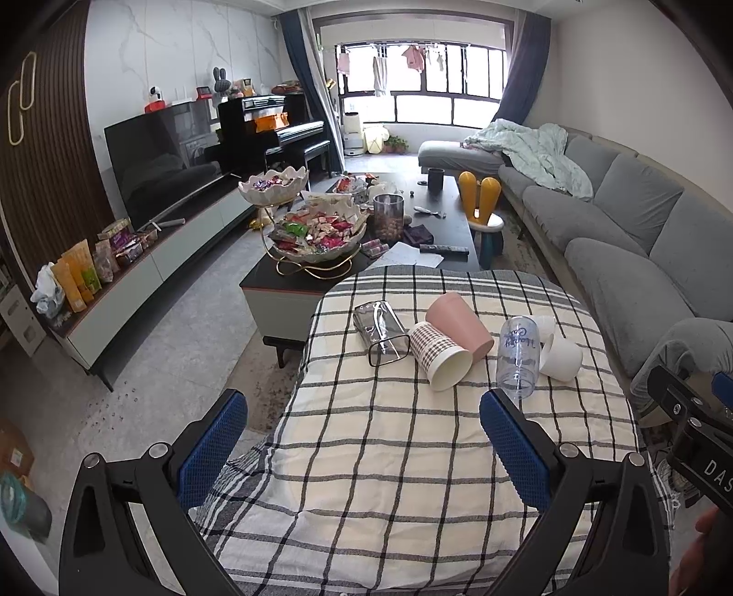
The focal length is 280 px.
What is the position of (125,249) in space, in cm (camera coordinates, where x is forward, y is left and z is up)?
(100.1, 118.3, 31.1)

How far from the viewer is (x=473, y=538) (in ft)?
0.741

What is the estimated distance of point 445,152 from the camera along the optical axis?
7.054 ft

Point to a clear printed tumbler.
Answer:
(518,357)

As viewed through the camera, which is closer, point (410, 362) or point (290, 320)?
point (410, 362)

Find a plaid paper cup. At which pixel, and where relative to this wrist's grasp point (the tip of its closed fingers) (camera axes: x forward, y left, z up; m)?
[438,355], offset (0.230, -0.100, -0.024)

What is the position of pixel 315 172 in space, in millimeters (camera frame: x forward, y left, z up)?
(2895, 545, 1579)

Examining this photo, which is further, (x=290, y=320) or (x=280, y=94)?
(x=280, y=94)

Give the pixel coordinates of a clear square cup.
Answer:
(380,331)

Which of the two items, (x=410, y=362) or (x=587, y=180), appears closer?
(x=410, y=362)

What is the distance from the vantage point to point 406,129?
12.690 ft

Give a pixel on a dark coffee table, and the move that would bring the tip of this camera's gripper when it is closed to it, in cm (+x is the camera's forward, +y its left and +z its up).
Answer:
(440, 229), offset (82.8, -27.6, 33.0)

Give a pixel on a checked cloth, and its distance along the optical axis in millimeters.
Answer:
[389, 458], 318 millimeters

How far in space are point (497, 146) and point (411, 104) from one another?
2533 millimetres

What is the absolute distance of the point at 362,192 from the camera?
1110 mm

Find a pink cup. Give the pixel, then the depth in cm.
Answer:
(458, 324), 40.8 cm

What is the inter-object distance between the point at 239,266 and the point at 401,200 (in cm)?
120.1

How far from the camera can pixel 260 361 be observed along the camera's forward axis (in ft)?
3.493

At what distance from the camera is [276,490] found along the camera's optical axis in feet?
0.916

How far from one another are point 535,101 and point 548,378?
11.192ft

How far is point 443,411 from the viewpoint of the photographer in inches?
14.35

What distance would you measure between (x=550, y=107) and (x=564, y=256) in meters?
2.550

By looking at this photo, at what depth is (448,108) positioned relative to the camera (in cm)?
351.7
